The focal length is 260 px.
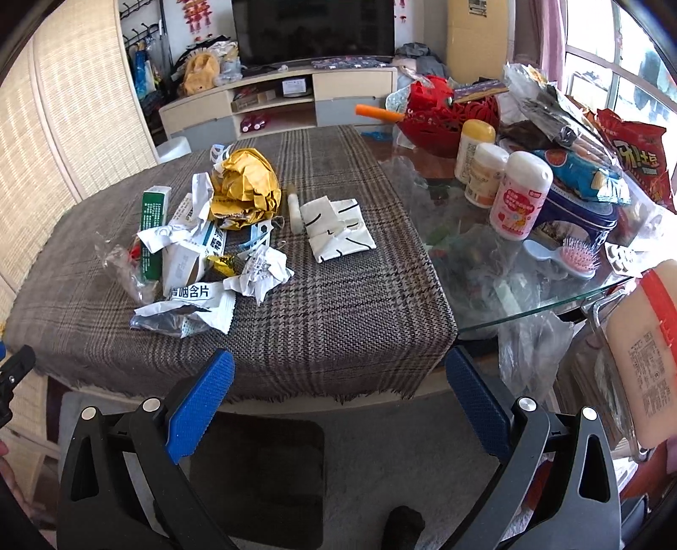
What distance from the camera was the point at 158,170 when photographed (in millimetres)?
498

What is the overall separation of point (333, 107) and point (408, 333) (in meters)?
1.52

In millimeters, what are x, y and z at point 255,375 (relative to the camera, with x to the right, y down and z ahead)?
(-77, 90, 223)

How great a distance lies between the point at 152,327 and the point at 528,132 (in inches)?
23.26

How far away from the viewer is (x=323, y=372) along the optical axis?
227 millimetres

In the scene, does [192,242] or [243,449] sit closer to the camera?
[192,242]

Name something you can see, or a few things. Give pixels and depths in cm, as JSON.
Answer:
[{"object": "crumpled yellow wrapper", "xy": [247, 193], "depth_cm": 23.1}, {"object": "green carton", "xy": [153, 208], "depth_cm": 20.1}]

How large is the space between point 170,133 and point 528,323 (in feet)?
6.34

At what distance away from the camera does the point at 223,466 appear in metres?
0.26

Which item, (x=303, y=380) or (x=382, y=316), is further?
(x=303, y=380)

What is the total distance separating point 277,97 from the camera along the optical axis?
1338 mm

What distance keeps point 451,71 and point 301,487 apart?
207.5 centimetres

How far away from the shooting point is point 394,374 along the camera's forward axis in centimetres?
25.6

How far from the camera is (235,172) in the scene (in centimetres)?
23.0

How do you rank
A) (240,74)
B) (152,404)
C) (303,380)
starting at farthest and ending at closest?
1. (240,74)
2. (303,380)
3. (152,404)

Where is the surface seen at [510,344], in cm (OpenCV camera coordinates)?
(24.0, 9.2, 29.7)

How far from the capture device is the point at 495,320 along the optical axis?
0.22m

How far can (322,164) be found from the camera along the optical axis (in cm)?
40.3
